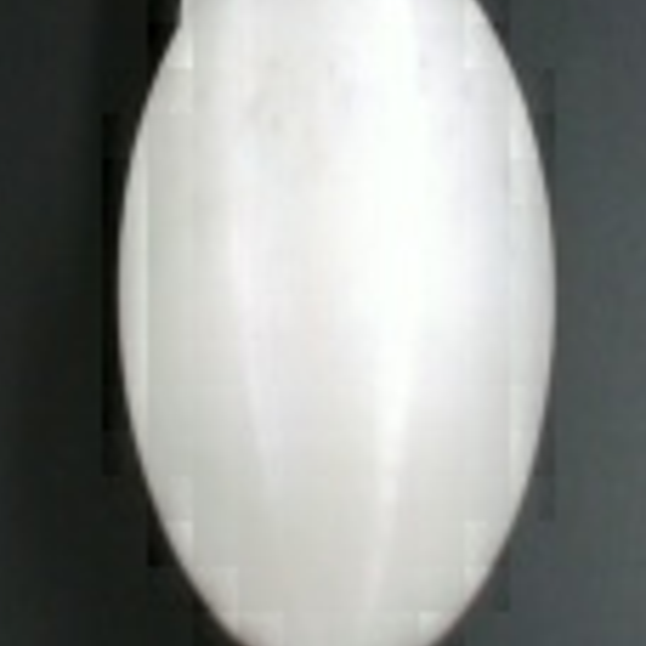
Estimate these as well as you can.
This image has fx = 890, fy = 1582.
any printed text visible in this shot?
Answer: No, none visible.
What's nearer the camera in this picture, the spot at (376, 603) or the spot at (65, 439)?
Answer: spot at (376, 603)
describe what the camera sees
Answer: A close-up, blurry view of a shiny white oval object against a dark grey background, with its top and bottom cut off by the frame.
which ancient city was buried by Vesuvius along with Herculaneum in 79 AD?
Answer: Pompeii was buried by that eruption.
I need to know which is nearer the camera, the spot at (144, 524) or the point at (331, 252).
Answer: point at (331, 252)
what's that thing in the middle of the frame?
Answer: It's a smooth, glossy white object with a rounded oval shape, but I can't tell exactly what it is.
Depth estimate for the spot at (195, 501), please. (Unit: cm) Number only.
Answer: 11
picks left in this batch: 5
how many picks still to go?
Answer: There are 5 picks left in this batch.
